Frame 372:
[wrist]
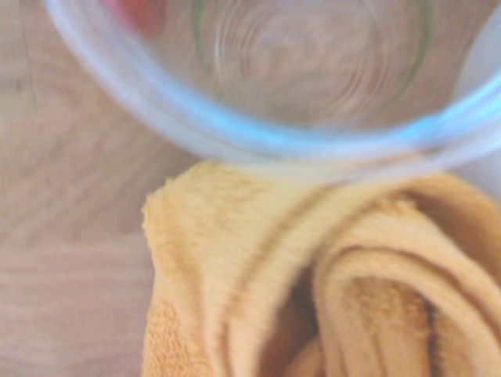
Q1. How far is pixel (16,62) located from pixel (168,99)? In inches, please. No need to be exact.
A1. Roughly 2 inches in a straight line.

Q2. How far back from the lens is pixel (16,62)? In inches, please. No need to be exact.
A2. That's 7 inches.

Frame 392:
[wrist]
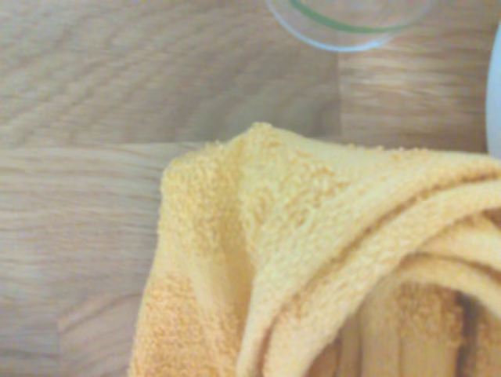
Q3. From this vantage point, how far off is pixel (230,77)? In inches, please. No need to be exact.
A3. That's 6 inches.

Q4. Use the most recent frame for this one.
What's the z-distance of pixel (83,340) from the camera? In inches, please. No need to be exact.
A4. Approximately 6 inches.

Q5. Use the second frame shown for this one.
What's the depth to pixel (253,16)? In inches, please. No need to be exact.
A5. 6 inches.

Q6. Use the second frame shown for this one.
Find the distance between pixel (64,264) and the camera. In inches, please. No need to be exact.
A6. That's 6 inches.

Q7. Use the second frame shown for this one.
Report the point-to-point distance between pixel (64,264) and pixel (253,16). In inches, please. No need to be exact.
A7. Around 4 inches.

